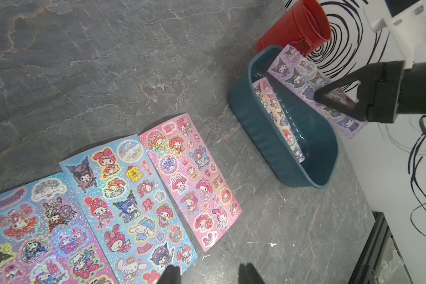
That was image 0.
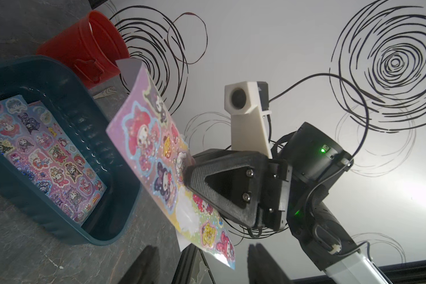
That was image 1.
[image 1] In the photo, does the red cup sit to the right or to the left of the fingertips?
left
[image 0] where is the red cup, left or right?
right
